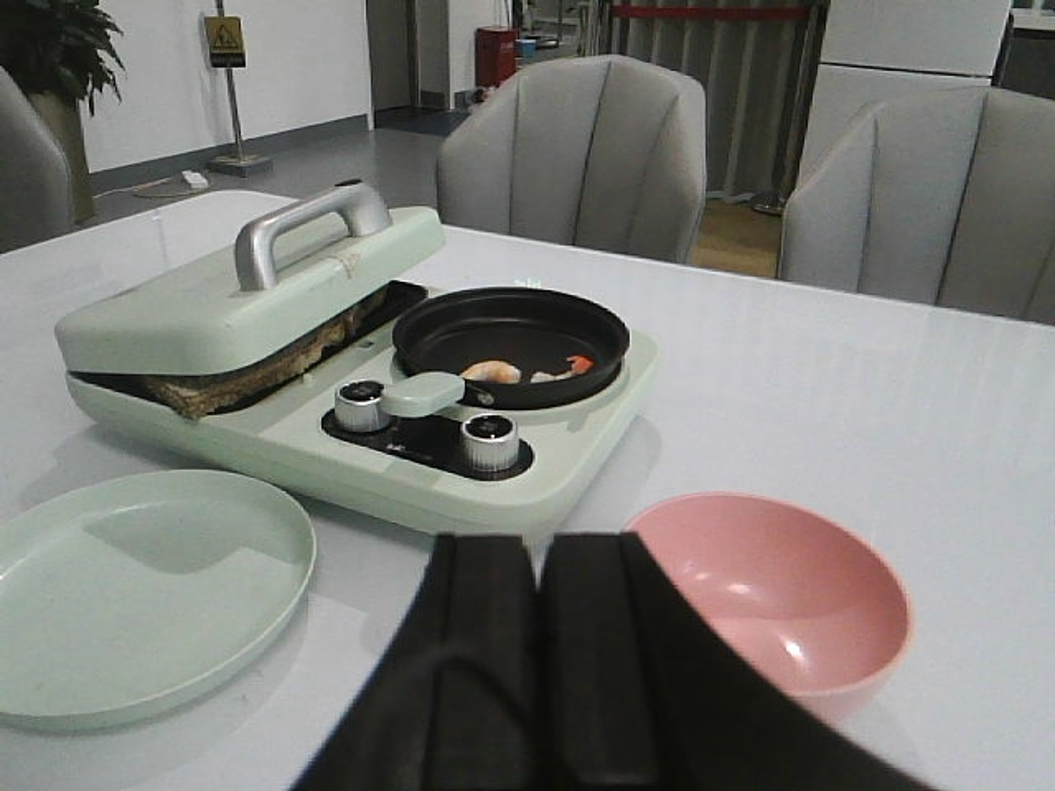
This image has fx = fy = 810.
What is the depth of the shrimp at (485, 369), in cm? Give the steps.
Real size ≈ 3.8 cm
Edge pixels: (466, 367), (520, 374)
Apparent size = sqrt((520 - 466)^2 + (374 - 367)^2) = 54 px
Depth = focal length * real size / apparent size = 810 * 3.8 / 54 = 57.0 cm
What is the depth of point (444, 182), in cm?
141.0
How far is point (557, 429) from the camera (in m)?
0.49
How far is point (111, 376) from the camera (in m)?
0.54
